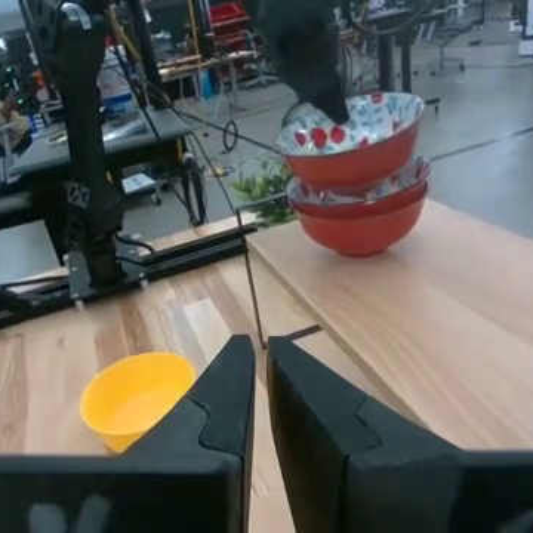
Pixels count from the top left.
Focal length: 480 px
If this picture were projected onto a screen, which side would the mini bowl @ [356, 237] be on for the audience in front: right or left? right
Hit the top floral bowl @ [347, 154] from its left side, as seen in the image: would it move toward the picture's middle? no
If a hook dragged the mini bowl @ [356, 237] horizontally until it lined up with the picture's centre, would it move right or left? left
